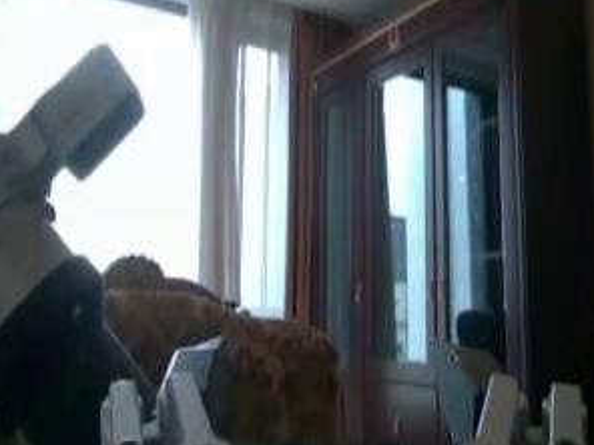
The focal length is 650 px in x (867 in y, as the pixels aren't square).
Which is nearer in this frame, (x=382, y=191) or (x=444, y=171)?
(x=444, y=171)

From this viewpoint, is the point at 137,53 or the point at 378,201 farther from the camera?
the point at 137,53

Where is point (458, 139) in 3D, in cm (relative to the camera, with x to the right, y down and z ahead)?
(67.9, -26.6, 274.6)

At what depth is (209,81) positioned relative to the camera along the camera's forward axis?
12.667 feet

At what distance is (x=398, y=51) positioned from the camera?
3080 millimetres

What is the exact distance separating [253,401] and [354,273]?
6.145 ft

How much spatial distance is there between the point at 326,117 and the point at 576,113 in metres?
1.554

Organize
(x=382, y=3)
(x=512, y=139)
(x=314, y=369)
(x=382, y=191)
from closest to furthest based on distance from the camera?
(x=314, y=369) → (x=512, y=139) → (x=382, y=191) → (x=382, y=3)

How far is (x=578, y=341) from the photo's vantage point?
2.468 m

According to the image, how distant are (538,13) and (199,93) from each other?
2024 millimetres

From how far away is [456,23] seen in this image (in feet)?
8.925

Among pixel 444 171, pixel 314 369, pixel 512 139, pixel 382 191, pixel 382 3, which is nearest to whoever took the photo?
pixel 314 369

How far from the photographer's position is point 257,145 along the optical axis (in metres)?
3.996

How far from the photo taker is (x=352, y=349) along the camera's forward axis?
10.821 feet

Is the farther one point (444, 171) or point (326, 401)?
point (444, 171)

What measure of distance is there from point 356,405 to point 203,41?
5.992 ft

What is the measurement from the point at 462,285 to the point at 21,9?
2.543m

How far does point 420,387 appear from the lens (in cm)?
277.9

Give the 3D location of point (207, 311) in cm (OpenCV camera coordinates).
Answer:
(-21.0, 15.4, 154.0)

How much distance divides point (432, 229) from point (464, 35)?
0.628 metres

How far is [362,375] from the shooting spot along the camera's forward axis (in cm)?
321.3

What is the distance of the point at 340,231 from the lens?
11.509ft

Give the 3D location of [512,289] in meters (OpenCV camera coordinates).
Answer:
(0.779, 0.179, 2.387)
